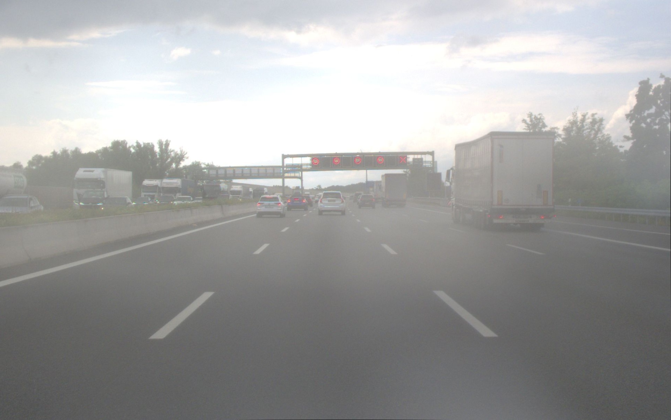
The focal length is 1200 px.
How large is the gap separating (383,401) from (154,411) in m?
1.66

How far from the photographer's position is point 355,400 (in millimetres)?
8803

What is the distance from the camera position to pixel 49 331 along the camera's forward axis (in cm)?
1328

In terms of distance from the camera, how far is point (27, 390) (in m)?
9.20

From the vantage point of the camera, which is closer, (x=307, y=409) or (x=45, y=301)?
(x=307, y=409)

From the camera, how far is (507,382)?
9664 millimetres

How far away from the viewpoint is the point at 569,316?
47.7 ft

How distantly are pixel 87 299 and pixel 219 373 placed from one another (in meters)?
7.54

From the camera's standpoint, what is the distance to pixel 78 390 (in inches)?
362

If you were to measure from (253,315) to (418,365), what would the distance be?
4.61 meters

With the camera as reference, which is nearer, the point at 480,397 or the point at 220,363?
the point at 480,397

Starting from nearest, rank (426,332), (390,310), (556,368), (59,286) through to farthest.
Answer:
(556,368)
(426,332)
(390,310)
(59,286)

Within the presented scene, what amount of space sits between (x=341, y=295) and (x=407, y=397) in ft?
29.2

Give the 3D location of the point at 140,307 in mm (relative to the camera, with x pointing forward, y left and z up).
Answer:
(15622, 2512, -1320)

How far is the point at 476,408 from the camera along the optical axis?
27.8ft

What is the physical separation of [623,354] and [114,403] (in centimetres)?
500

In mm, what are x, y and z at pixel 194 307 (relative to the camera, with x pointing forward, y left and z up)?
(15712, 1826, -1320)

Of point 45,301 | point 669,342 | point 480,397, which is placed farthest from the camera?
point 45,301

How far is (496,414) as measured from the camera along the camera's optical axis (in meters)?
8.30

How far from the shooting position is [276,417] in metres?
8.12

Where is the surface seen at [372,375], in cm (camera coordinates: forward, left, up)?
(1000, -33, -141)

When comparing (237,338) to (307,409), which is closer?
(307,409)

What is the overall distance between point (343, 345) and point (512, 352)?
1.68 metres
